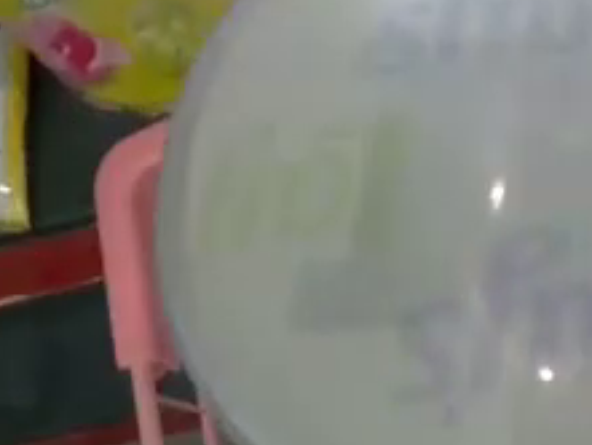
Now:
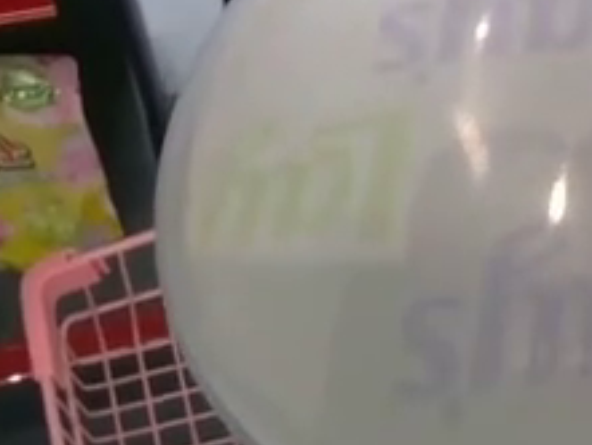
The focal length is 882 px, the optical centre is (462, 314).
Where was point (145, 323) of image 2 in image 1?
hidden
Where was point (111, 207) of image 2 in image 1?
hidden
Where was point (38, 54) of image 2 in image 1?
out of view
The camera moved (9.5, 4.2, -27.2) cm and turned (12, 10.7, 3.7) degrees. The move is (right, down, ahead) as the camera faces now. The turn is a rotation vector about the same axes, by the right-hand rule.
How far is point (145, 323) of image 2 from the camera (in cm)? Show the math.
Match in image 1: hidden, so can't triangulate
Depth by eye ~ 78.1 cm
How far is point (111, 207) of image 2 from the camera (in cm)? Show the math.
Match in image 1: hidden, so can't triangulate
Depth by eye ~ 75.5 cm
